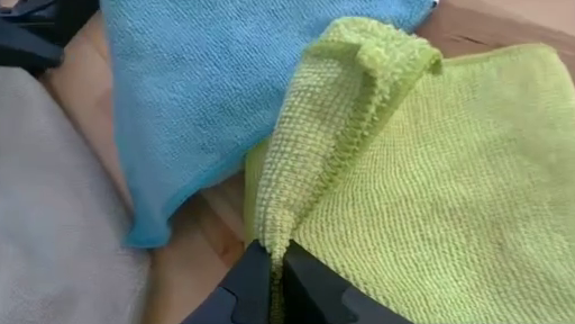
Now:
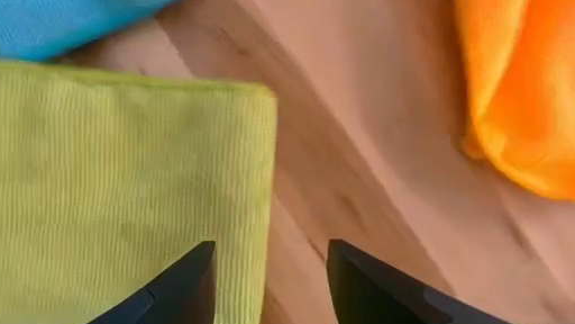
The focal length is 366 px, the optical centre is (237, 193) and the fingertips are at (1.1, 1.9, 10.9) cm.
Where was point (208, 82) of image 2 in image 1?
[485, 54]
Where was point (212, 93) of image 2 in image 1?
[492, 61]
